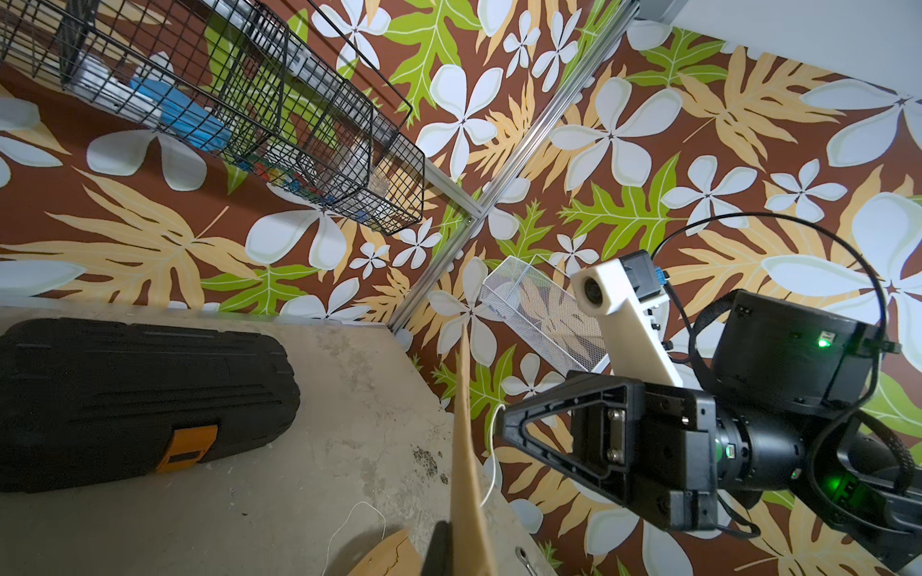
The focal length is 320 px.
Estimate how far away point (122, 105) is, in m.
0.224
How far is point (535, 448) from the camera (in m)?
0.201
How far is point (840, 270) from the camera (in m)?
0.491
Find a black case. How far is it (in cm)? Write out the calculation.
Pixel: (101, 385)
Endpoints: (149, 325), (149, 472)
Size in pixels = 472 - 325 = 147 px
True size ~ 13.7 cm
Distance from the camera = focal length * true size / size in pixels = 320 * 13.7 / 147 = 29.8 cm
